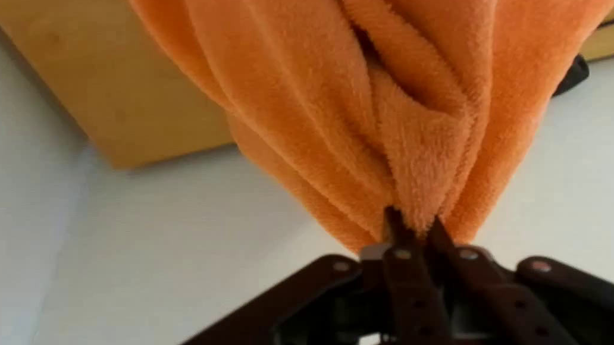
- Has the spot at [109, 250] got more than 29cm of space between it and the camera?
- yep
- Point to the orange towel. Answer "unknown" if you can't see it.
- [313, 80]
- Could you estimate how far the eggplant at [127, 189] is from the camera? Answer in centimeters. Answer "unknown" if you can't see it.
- unknown
